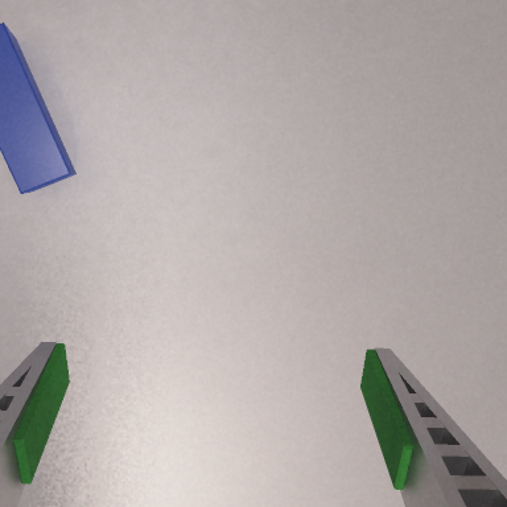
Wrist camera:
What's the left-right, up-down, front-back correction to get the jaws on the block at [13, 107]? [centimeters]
8.4 centimetres left, 3.8 centimetres up, 11.9 centimetres forward
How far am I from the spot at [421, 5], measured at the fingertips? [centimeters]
23.5 centimetres
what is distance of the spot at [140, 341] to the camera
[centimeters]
27.9 centimetres
